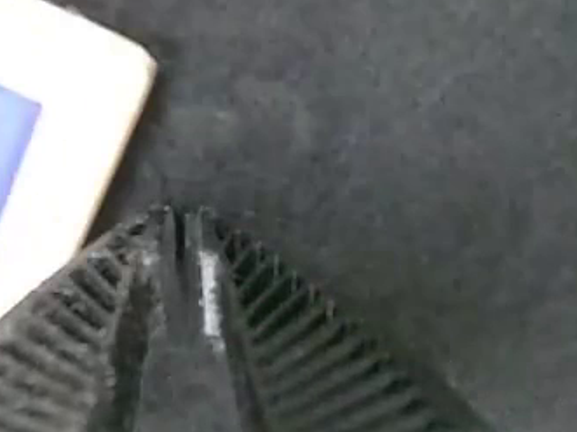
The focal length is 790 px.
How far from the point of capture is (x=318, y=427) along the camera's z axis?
9.1 cm

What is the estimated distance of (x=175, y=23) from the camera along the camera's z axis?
10.8 centimetres

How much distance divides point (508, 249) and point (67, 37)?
0.243 ft

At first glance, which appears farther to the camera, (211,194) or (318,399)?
(211,194)

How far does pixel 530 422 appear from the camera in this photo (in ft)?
0.46

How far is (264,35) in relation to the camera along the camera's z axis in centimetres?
11.0

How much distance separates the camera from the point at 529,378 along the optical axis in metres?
0.14

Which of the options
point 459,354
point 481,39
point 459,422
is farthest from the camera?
point 459,354

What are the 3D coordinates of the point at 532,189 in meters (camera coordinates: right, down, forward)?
(0.037, -0.004, 0.123)

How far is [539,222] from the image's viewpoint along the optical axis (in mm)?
125

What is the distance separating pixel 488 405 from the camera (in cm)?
13.9

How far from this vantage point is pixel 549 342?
0.14m

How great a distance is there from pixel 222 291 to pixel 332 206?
0.02 meters

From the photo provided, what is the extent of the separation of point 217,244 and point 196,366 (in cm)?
2.4

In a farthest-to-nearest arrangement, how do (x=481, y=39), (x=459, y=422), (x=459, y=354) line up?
(x=459, y=354)
(x=481, y=39)
(x=459, y=422)

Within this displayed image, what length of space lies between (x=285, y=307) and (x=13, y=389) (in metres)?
0.04

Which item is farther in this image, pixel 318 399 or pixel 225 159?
pixel 225 159

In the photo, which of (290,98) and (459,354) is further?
(459,354)

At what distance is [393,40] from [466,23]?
0.01 m

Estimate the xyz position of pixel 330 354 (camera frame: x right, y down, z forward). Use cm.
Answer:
(0.5, 1.7, 10.2)

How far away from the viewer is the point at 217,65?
11.1 cm

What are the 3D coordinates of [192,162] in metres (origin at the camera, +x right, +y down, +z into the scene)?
(-0.014, -0.008, 0.117)

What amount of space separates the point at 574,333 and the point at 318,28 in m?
0.07
